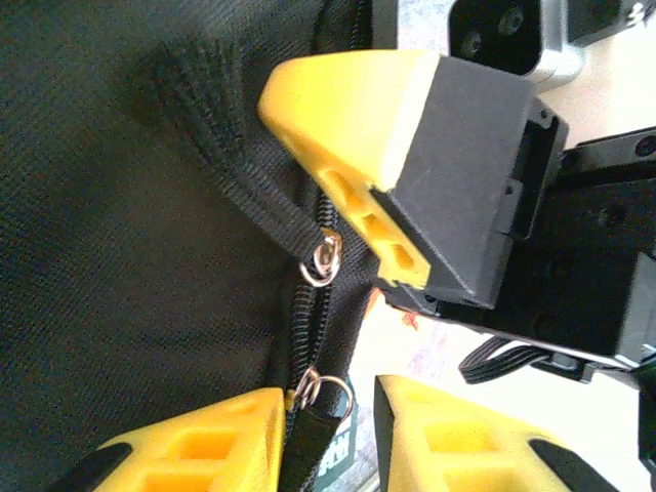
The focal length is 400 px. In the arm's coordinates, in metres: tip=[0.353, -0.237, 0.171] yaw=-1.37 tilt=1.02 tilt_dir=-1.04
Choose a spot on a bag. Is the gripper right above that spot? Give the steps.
Bag: at (154, 304)
Going straight down, the gripper lands at: (301, 386)
Gap right in the picture ≈ -0.019 m
Gap up in the picture ≈ 0.021 m
Picture right, in the arm's axes = (cos(yaw), sin(yaw)) = (cos(-1.37), sin(-1.37)) = (0.199, -0.980)
Picture up, in the arm's axes = (-sin(yaw), cos(yaw)) = (0.980, 0.199)
Move = gap right × picture right + gap up × picture up = -0.019 × (0.199, -0.980) + 0.021 × (0.980, 0.199) = (0.017, 0.023) m
Target = tip + move = (0.353, -0.237) + (0.017, 0.023) = (0.370, -0.214) m
Length of the move = √(0.017² + 0.023²) = 0.029 m
Lined up (within 0.02 m)? 0.029 ≥ 0.02, so no
